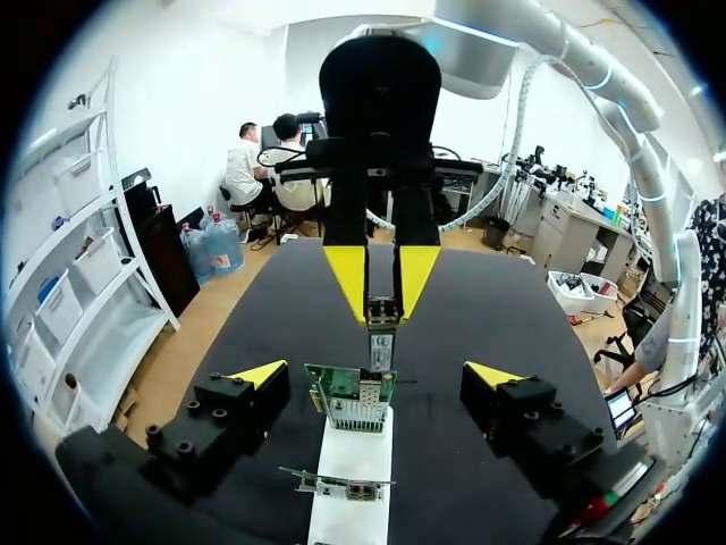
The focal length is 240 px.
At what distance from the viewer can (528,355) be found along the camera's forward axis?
0.33 metres

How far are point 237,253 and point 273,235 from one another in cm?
59.0

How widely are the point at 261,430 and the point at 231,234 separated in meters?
1.91

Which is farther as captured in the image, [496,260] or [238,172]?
[238,172]

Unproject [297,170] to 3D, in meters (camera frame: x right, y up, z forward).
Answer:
(-0.050, 0.070, 0.139)

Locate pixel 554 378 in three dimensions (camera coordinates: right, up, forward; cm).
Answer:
(29.8, -16.7, 28.6)

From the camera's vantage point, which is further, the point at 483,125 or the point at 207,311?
the point at 483,125

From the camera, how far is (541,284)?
1.600 feet

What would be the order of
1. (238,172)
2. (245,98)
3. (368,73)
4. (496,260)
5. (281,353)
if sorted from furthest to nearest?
(245,98), (238,172), (496,260), (281,353), (368,73)

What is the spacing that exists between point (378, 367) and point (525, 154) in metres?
3.10

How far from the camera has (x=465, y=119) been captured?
2108mm

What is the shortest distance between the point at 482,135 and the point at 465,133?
0.678 ft

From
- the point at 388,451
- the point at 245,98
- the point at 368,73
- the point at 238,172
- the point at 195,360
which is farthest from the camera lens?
the point at 245,98

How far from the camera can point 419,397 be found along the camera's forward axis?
284mm

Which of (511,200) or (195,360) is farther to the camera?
(511,200)

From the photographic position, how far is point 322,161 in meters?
0.14

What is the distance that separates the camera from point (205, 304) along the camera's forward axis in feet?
4.61

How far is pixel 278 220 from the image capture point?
2.27 m

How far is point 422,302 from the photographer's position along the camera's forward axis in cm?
43.4

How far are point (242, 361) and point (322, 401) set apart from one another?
0.674 feet

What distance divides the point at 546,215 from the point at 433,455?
2028 millimetres

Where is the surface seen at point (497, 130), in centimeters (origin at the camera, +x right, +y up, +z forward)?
(141.5, 169.7, 208.8)

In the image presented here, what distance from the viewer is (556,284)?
4.653 feet
